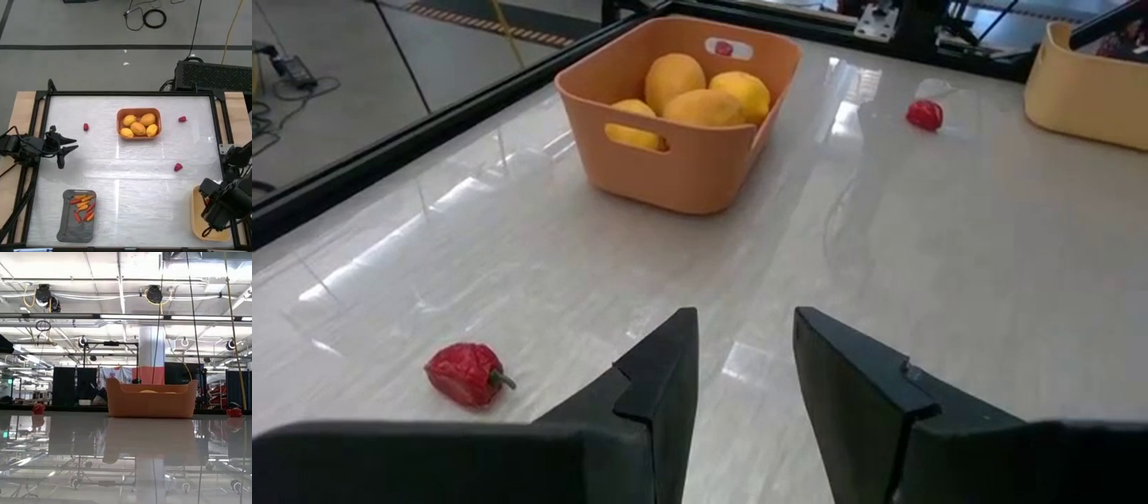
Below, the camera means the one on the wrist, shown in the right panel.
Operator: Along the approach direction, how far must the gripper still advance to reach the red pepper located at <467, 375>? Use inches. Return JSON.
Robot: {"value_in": 3.4}
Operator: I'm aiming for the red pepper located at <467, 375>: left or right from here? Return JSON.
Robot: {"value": "left"}
